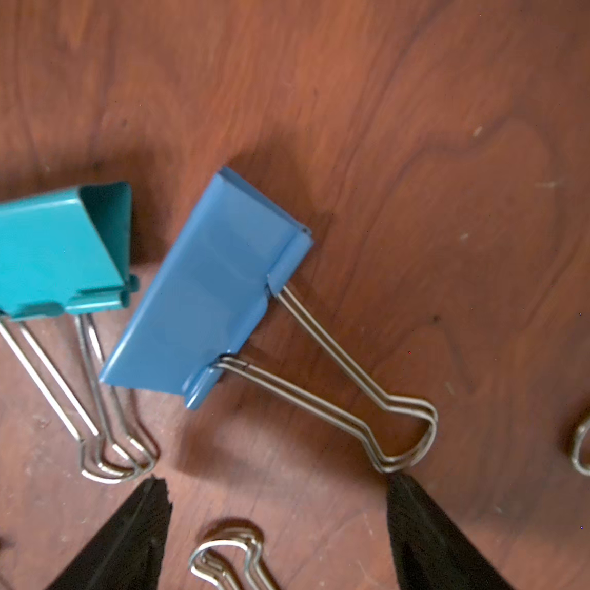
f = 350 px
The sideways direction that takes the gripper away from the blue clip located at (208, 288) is right.
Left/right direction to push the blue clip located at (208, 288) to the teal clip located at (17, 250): left.
